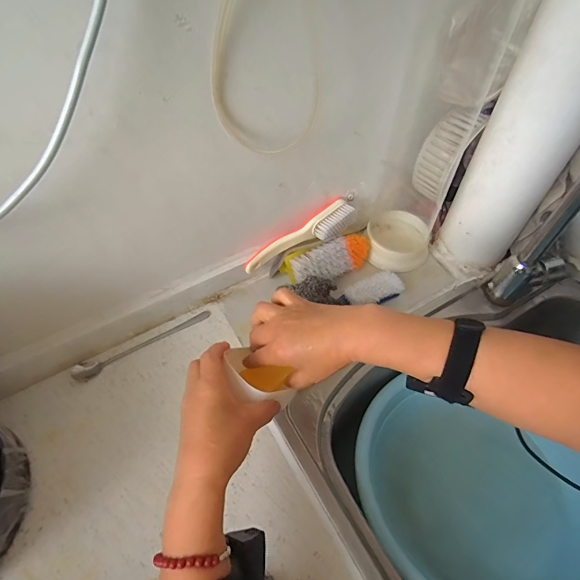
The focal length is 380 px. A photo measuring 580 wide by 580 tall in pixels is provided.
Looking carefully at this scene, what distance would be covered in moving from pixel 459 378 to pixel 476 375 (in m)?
0.015

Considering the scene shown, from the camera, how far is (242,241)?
1.873 feet

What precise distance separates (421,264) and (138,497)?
1.685ft

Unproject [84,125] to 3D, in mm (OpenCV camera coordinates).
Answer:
(-186, -150, 350)

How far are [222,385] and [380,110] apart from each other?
400 mm

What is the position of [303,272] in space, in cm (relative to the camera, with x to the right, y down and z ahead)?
(2.0, -2.6, 57.0)

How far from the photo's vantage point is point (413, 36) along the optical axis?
0.434 m

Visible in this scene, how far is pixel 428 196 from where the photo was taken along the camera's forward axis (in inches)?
24.87

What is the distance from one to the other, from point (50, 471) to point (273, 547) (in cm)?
27.6

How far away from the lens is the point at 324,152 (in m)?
0.536

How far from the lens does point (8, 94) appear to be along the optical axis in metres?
0.311

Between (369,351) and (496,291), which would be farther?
(496,291)

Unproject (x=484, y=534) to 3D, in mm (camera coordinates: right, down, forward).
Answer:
(276, 348, 547)

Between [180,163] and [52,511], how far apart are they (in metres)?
0.417

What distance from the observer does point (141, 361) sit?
53.7cm

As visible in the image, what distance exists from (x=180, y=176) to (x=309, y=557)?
0.442 m

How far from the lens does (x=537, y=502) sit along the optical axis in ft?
1.784

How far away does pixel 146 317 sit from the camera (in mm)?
560

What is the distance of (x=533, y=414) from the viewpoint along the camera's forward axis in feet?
0.983

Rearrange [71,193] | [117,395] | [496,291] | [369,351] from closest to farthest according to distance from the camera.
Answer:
[369,351] → [71,193] → [117,395] → [496,291]

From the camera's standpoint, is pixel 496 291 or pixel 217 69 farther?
pixel 496 291

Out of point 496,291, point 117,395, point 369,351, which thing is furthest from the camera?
point 496,291

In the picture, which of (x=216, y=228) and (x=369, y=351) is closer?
(x=369, y=351)
